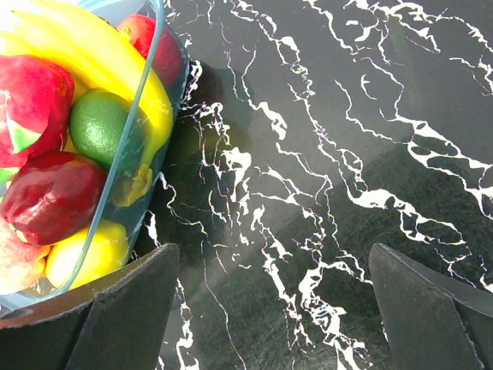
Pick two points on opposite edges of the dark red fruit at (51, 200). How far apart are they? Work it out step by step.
Real span: about 8.3 cm
Edges: (19, 234), (91, 161)
Apparent span = sqrt((91 - 19)^2 + (234 - 161)^2) = 103 px
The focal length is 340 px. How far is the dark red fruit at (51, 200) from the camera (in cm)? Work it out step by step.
Depth = focal length * real span / apparent span = 340 * 8.3 / 103 = 27.4 cm
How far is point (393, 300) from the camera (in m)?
0.122
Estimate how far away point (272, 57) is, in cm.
34.2
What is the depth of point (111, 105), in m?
0.318
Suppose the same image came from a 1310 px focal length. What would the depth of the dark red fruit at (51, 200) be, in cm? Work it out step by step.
Depth = focal length * real span / apparent span = 1310 * 8.3 / 103 = 105.6 cm
